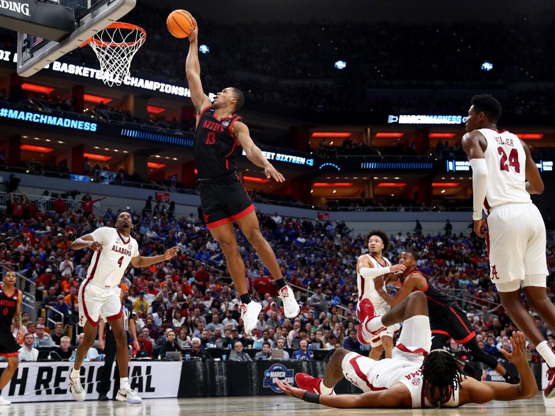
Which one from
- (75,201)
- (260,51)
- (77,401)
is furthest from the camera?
(260,51)

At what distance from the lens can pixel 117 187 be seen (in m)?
33.2

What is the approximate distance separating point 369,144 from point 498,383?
4069cm

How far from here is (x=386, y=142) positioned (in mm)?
48437

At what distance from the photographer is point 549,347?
5.64m

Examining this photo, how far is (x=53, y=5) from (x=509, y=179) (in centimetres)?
614

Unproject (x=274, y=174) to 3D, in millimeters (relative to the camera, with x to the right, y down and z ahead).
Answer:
(-31, -343, 6820)

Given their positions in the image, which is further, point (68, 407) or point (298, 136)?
point (298, 136)

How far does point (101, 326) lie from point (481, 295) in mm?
18469

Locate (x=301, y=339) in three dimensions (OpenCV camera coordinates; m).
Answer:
(0.58, 3.17, 16.09)

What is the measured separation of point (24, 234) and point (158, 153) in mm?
18262

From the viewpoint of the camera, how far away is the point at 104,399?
37.1ft

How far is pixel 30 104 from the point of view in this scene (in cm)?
3122

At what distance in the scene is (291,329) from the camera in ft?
59.5

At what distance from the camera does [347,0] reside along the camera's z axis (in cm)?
4960

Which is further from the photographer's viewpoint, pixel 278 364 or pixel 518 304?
pixel 278 364

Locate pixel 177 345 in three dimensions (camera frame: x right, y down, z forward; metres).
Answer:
(-2.16, 2.96, 14.46)

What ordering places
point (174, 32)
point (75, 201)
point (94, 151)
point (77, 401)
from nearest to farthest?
1. point (174, 32)
2. point (77, 401)
3. point (75, 201)
4. point (94, 151)

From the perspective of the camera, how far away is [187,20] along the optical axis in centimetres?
780

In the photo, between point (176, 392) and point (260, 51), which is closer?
point (176, 392)

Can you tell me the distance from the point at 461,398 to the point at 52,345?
9847 millimetres

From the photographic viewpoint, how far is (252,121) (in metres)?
42.0

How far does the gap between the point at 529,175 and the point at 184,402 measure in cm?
634
